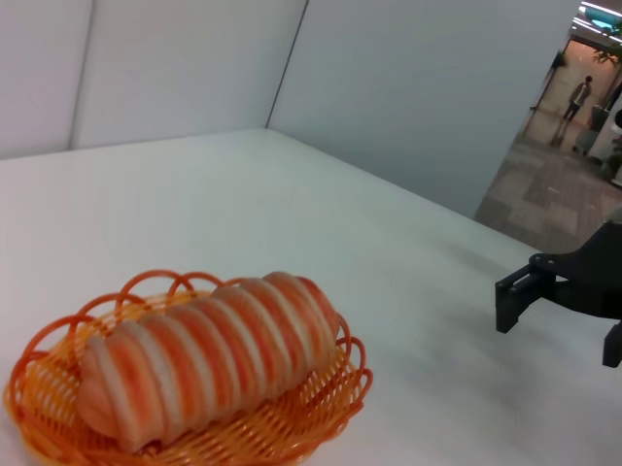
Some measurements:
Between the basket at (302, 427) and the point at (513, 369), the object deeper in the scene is the point at (513, 369).
